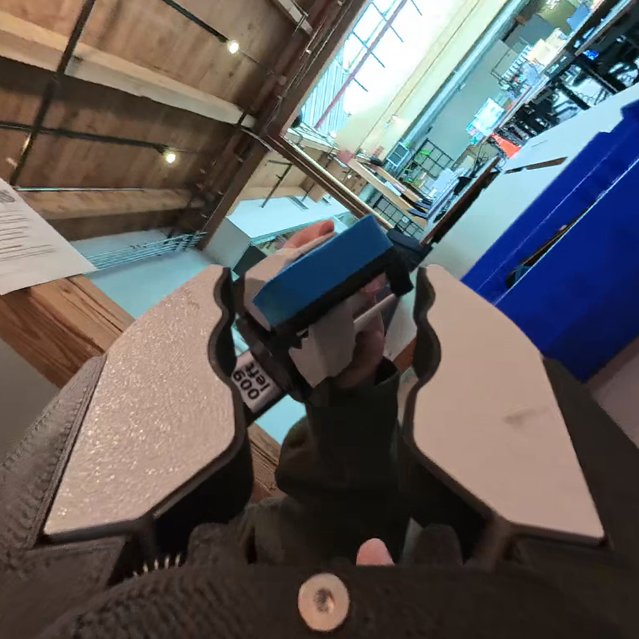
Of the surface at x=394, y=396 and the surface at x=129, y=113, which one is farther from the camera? the surface at x=129, y=113
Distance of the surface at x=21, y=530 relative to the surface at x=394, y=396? 32cm
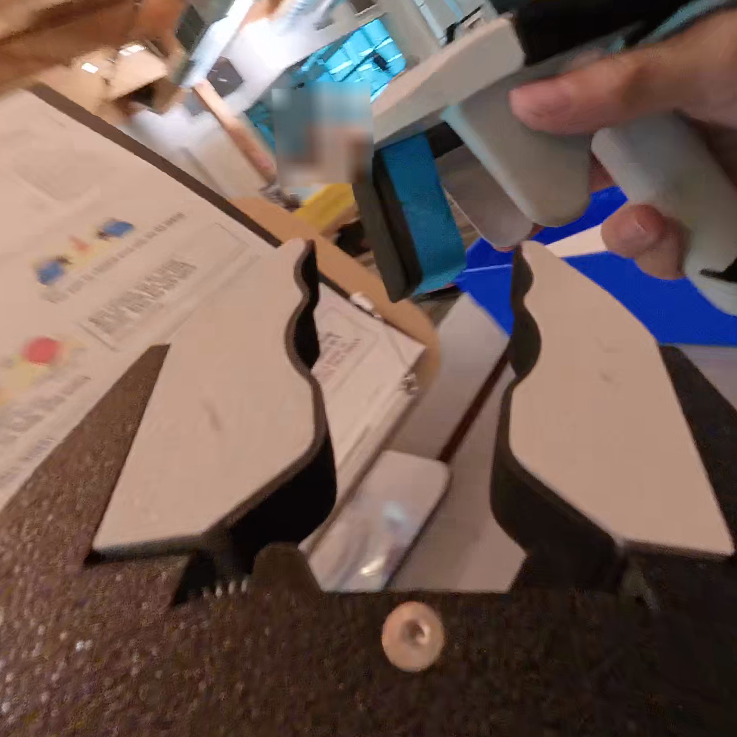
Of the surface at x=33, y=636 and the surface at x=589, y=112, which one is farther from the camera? the surface at x=589, y=112
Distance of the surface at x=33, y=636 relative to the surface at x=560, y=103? 15cm
